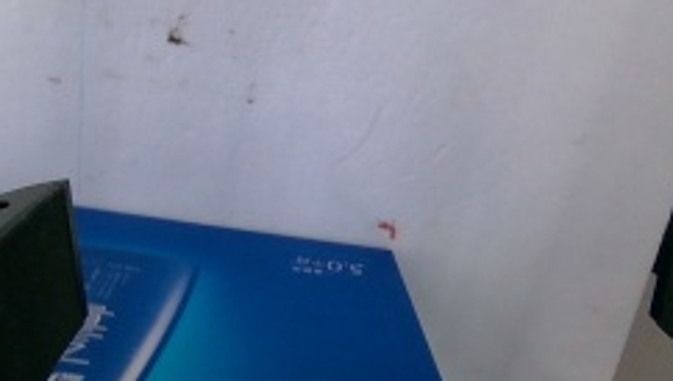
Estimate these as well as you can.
whats closer to the camera pixel (29, 165) or the point at (254, 371)
Answer in a sentence.
=> The point at (254, 371) is closer to the camera.
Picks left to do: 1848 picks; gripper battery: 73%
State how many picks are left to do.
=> There are 1848 picks left to do.
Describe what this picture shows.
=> A blue printed box with upside-down lettering sits against a scuffed white surface, with dark gripper parts at the left and right edges.
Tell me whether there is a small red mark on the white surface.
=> Yes, there is.
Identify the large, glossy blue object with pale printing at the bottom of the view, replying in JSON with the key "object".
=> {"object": "printed blue box"}
